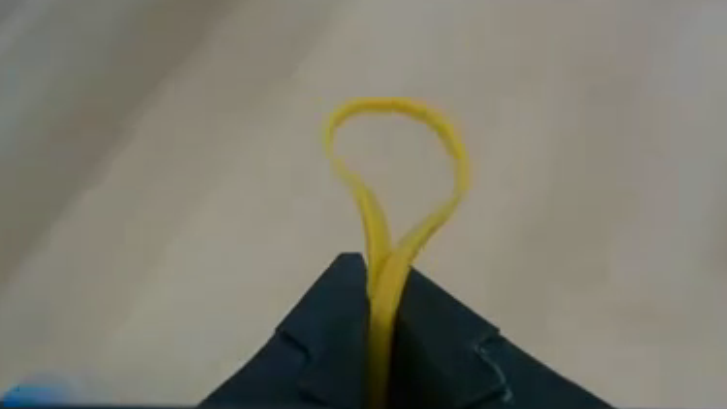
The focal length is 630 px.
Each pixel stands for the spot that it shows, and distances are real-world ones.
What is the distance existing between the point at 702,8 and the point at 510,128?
0.119 meters

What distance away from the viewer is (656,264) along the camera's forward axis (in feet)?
0.862

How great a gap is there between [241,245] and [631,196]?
16.4 centimetres

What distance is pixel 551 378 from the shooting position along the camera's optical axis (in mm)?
67

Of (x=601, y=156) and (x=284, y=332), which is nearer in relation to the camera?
(x=284, y=332)

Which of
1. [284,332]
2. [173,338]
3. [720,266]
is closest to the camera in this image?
[284,332]

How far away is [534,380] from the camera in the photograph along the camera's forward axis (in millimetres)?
67

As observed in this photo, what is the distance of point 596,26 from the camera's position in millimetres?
306

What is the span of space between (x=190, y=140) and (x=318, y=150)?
57 millimetres

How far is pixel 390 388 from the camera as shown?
3.51 inches

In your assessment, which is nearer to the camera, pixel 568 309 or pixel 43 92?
pixel 568 309

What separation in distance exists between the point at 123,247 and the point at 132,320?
0.031 meters

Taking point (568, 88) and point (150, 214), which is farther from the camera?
point (568, 88)

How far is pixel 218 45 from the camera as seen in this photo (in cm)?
29.3

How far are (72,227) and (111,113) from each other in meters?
0.056

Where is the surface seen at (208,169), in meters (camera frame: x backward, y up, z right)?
(-0.268, 0.015, -0.068)

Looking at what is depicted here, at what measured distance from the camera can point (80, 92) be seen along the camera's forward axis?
0.279 meters

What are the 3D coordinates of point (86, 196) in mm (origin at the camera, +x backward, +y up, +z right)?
(-261, 3, -120)

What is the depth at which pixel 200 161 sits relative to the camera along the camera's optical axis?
269mm

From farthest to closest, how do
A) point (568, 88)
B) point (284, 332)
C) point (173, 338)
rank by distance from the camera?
point (568, 88) → point (173, 338) → point (284, 332)

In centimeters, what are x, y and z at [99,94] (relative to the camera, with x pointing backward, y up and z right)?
(-28.0, 5.2, -12.3)

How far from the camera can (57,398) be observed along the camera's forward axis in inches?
9.05

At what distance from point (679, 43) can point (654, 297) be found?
0.412 ft
